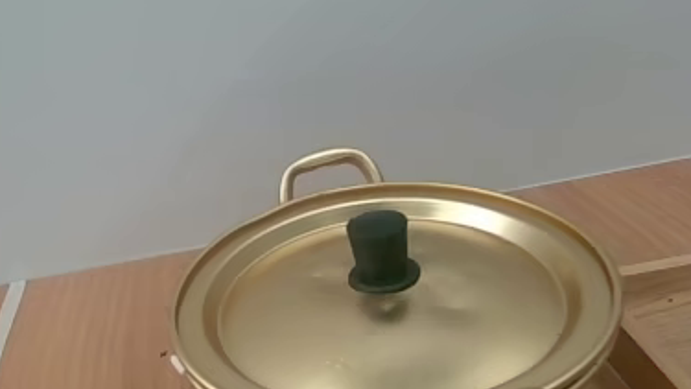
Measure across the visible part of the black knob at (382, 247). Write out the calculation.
True span ≈ 3.1 cm
Edge pixels: (381, 210), (384, 291)
Span in pixels = √((384 − 381)² + (291 − 210)²) = 81 px
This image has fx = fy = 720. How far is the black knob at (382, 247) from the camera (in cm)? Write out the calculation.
Depth = focal length × true span ÷ span in pixels = 720 × 3.1 ÷ 81 = 27.6 cm
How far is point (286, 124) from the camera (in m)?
0.454
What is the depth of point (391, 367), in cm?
24.0
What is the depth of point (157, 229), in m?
0.487
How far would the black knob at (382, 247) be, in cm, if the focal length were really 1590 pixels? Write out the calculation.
Depth = focal length × true span ÷ span in pixels = 1590 × 3.1 ÷ 81 = 60.9 cm
